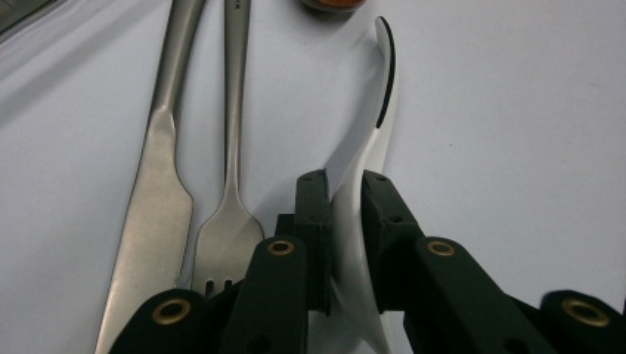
What's the distance from my viewpoint to the spot at pixel column 443, row 205, in inches?
around 5.0 inches
Which is further off, the spot at pixel column 418, row 58 or the spot at pixel column 304, row 204?
the spot at pixel column 418, row 58
Depth of the spot at pixel column 42, row 130 from the viewer, in inches?
around 4.7 inches
As seen in the photo, which lies farther from the camera: the spot at pixel column 70, row 179 or the spot at pixel column 384, row 192?
the spot at pixel column 70, row 179
Estimate, in the real 3D scene, the distance from the spot at pixel column 304, row 204 to the spot at pixel column 42, row 130. (Unit: inches)
around 4.3 inches
What's the camera depth reading for the spot at pixel column 335, row 326, in inches?
around 3.5 inches
Measure the straight-line distance from the spot at pixel column 384, row 192 to the spot at pixel column 70, row 179. (Unit: inches)
around 4.3 inches
Please estimate how far the spot at pixel column 335, row 326 lies from the spot at pixel column 443, row 205. (Unit: inches)
around 2.6 inches
